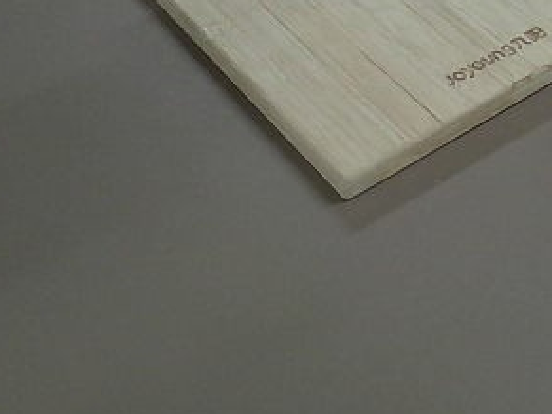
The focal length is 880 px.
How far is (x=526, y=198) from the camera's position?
437 mm

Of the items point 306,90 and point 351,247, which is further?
point 306,90

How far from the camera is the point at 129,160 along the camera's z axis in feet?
1.607

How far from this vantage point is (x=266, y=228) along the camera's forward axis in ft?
1.466

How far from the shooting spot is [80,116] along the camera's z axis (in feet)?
1.697

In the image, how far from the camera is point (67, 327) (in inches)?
16.68

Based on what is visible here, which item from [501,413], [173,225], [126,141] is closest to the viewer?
[501,413]

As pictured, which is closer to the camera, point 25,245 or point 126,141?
point 25,245

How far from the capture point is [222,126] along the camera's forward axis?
0.499m

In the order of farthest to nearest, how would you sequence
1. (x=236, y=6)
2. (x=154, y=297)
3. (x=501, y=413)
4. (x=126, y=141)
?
(x=236, y=6)
(x=126, y=141)
(x=154, y=297)
(x=501, y=413)

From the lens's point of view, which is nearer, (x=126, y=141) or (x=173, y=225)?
(x=173, y=225)

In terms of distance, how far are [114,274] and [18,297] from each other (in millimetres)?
47

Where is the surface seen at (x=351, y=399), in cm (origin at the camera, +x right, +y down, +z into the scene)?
(3.3, 8.4, 37.8)

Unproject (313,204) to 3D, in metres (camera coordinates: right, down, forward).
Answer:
(0.020, -0.001, 0.453)

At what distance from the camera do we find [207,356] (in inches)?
15.86

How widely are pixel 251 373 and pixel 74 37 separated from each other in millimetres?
271

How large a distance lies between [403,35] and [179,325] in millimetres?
212

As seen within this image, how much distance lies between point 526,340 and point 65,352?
0.694ft

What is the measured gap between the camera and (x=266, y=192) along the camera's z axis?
1.516 feet

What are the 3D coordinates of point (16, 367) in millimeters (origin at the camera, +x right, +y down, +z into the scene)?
(-118, 74, 413)

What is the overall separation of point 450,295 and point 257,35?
0.202 meters

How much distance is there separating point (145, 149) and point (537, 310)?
230mm

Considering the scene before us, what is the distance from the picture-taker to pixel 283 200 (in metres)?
0.458
